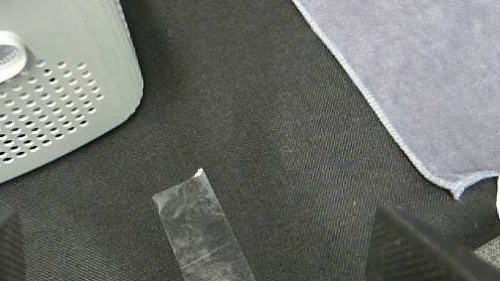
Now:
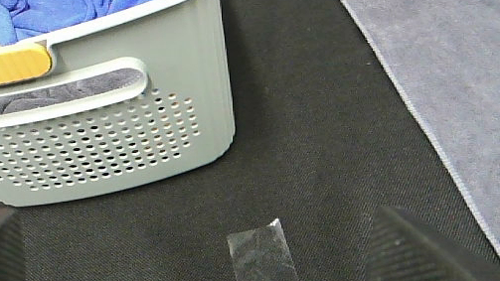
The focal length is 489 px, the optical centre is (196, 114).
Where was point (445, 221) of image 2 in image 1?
[361, 140]
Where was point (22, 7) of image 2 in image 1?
out of view
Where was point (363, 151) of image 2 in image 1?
[275, 82]
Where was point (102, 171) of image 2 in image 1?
[3, 156]
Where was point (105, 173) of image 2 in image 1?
[7, 158]
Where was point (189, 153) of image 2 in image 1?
[97, 118]
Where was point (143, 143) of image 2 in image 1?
[42, 119]
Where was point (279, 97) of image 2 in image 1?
[184, 39]
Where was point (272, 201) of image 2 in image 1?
[193, 150]
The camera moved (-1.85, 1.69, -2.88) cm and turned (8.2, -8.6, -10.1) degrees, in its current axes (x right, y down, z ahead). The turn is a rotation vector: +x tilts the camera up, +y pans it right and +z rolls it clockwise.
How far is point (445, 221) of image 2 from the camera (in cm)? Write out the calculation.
Match in image 1: (361, 140)
Lens distortion: small
Without the rotation = (361, 140) rotated by (-8.2, 8.6, 10.1) degrees = (438, 253)
Parallax in y = 253 - 221 = 32 px
Pixels from centre = 253 - 114 = 139 px
Depth = (focal length * move down - pixels from centre * move ahead) / parallax = (489 * 1.69 - 139 * (-2.88)) / 32 = (826.41 - (-400.32)) / 32 = 1226.73 / 32 = 38.3 cm
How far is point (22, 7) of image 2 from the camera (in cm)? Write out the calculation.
Match in image 1: out of view, so can't triangulate
Depth ~ 52.3 cm
